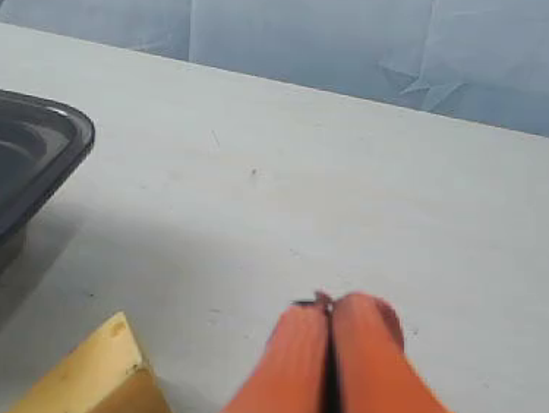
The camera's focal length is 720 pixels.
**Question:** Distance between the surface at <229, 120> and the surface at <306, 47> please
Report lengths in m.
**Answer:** 0.184

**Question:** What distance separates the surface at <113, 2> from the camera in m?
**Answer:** 0.778

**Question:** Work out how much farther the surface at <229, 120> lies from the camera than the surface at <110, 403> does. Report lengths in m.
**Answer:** 0.291

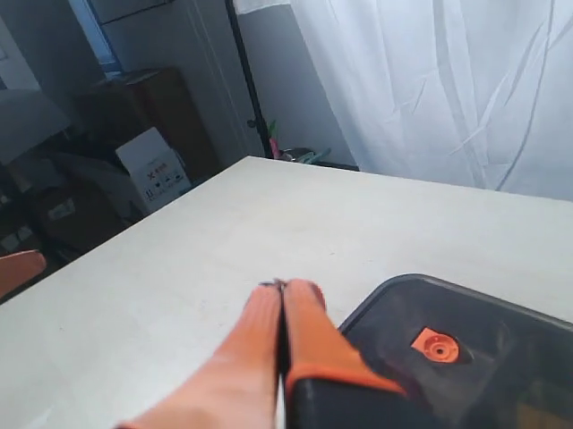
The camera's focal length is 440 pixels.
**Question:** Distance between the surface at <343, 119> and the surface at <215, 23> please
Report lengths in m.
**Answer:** 0.824

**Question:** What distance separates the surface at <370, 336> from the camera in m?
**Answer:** 0.427

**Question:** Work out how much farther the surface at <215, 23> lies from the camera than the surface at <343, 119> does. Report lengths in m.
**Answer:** 0.571

